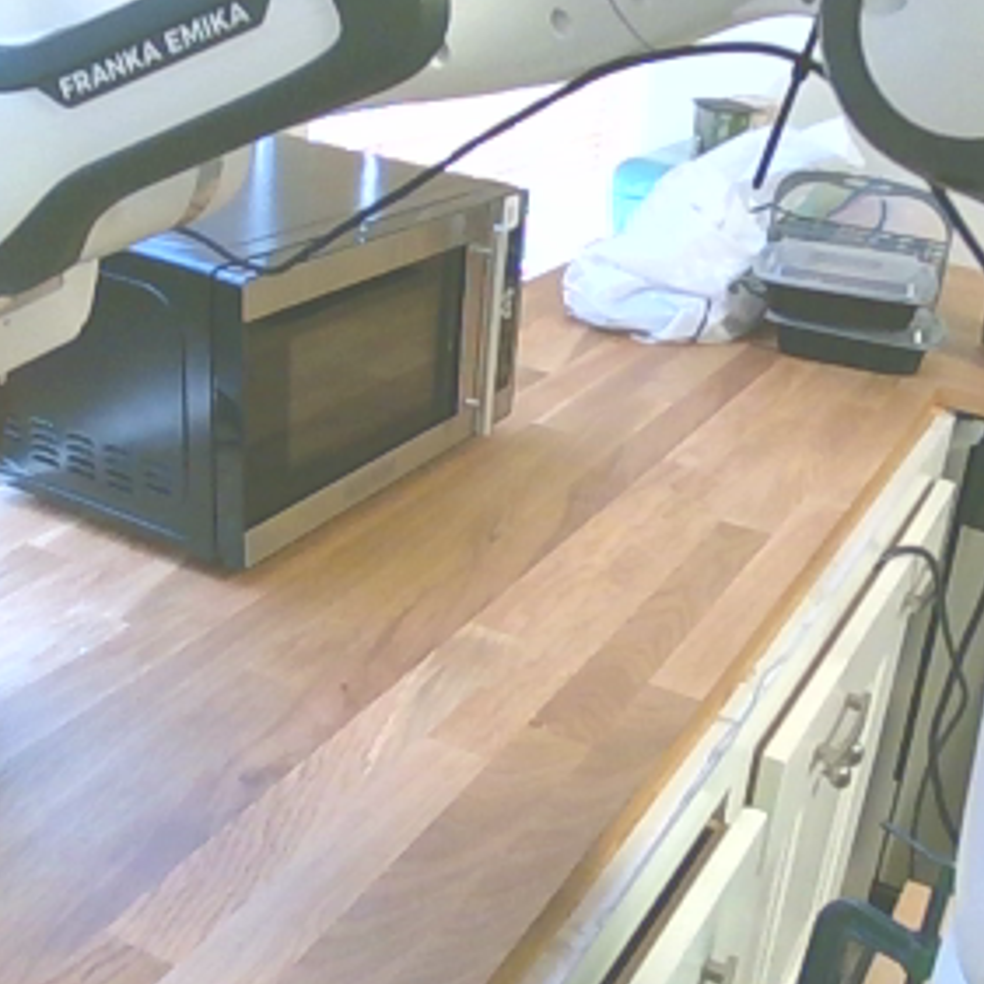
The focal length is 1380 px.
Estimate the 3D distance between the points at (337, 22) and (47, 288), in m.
0.358
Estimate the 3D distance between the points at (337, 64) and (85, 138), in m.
0.104
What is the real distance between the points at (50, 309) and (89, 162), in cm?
28.0
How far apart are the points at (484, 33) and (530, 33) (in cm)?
1.7
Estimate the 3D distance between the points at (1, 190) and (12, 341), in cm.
24.6
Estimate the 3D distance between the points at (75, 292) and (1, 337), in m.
0.062
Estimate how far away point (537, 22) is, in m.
0.500
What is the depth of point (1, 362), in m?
0.753
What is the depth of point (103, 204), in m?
0.532
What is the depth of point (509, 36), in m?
0.502
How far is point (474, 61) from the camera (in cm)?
50.6
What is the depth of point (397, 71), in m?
0.495
